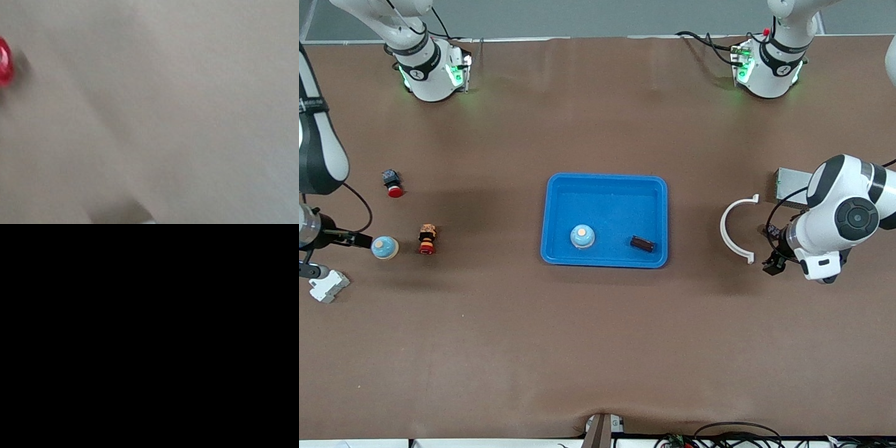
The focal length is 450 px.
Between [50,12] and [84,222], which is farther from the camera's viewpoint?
[84,222]

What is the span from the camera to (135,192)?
23.2cm

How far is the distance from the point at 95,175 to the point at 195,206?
5.4 centimetres

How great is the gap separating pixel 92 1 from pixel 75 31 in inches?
0.65

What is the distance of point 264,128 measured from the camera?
0.735 feet

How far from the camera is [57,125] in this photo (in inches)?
8.87

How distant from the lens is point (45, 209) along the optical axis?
235 mm

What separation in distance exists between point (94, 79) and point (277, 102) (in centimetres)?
8.8

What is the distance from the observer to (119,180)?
9.08 inches

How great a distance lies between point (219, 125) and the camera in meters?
0.224

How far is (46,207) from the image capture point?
0.235m

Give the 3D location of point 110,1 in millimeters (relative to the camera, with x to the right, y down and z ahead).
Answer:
(-19, -52, 213)

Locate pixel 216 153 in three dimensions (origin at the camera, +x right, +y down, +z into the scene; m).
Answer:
(0.032, 0.021, 0.227)

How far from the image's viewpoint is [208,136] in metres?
0.225

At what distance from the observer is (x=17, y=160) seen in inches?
9.04

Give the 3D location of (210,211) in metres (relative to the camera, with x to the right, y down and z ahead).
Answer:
(0.030, 0.051, 0.233)

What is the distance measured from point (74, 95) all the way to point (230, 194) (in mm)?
93

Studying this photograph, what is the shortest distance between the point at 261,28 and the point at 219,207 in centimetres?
9.0

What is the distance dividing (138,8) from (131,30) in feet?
0.035
